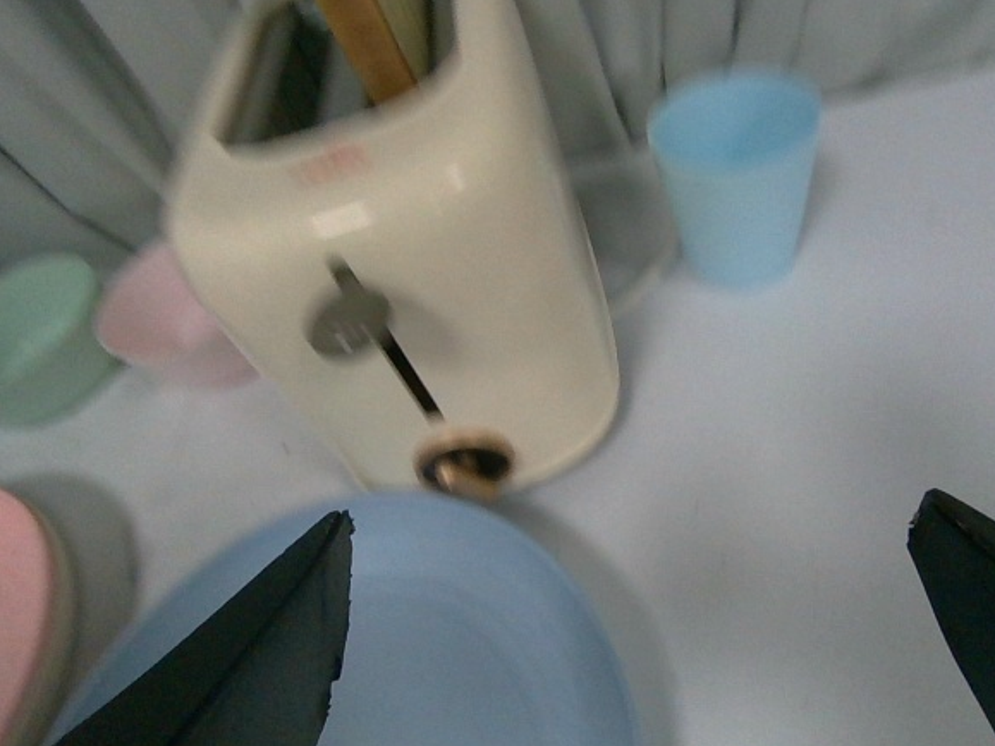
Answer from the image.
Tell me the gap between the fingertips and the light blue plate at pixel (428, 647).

19 cm

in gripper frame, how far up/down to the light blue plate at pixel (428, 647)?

16 cm down

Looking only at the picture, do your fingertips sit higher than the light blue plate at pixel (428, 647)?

yes

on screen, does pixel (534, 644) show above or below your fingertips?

below

